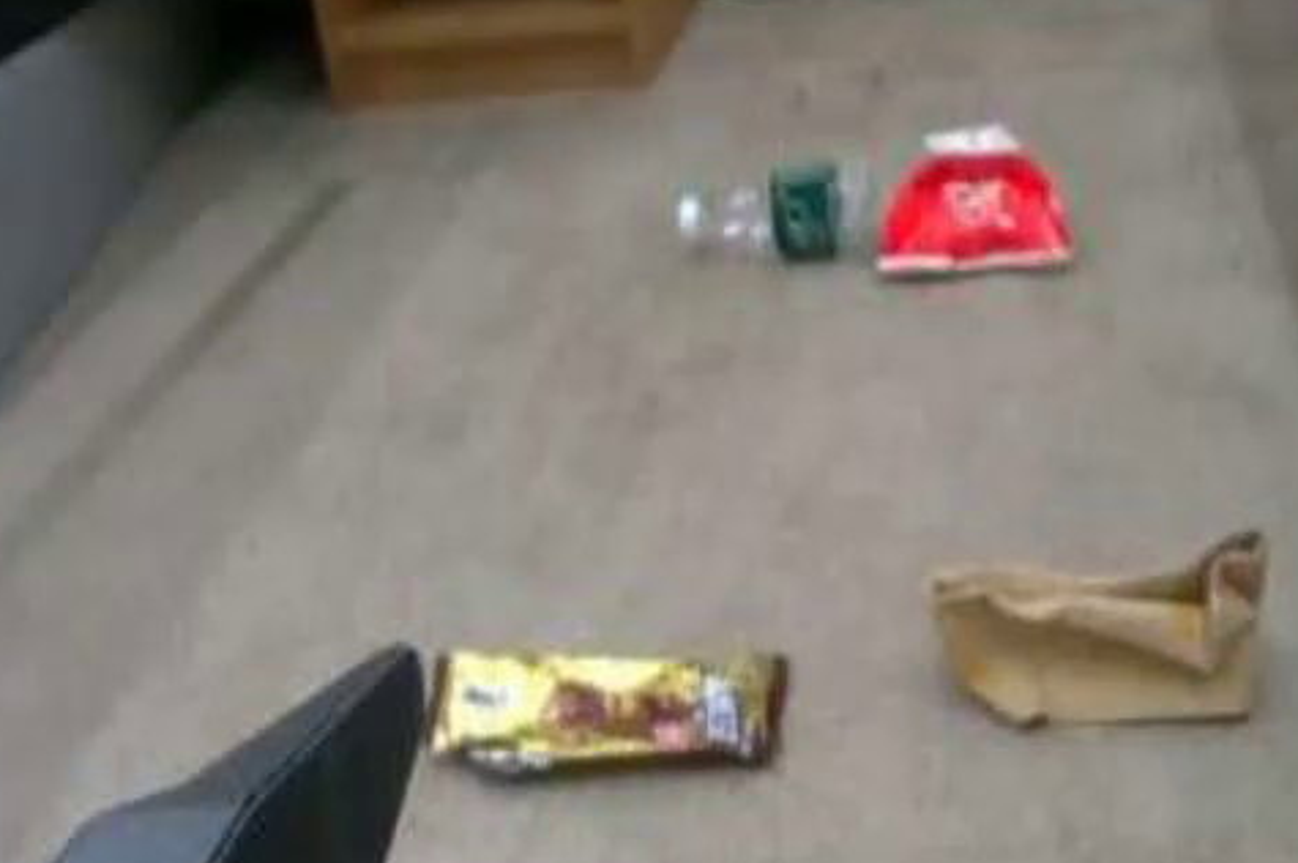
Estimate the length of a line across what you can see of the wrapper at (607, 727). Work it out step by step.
Physical span ~ 6.1 cm
Opposite edges: (607, 769), (608, 657)
Span in pixels = sqrt((608 - 607)**2 + (769 - 657)**2) = 112 px
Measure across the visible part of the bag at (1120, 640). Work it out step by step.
Physical span ~ 16.8 cm
Opposite edges: (948, 662), (1257, 623)
Span in pixels = sqrt((1257 - 948)**2 + (662 - 623)**2) = 311 px
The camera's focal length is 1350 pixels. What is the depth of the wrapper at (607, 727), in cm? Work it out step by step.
Depth = focal length * physical span / span in pixels = 1350 * 6.1 / 112 = 73.5 cm
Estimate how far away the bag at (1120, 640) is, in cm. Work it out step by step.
Depth = focal length * physical span / span in pixels = 1350 * 16.8 / 311 = 72.9 cm
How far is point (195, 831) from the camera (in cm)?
9.2
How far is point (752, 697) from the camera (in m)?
0.767
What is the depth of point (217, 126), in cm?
165.9
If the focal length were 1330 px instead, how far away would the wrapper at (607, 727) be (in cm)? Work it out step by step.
Depth = focal length * physical span / span in pixels = 1330 * 6.1 / 112 = 72.4 cm
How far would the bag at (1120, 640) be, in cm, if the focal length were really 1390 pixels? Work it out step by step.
Depth = focal length * physical span / span in pixels = 1390 * 16.8 / 311 = 75.1 cm
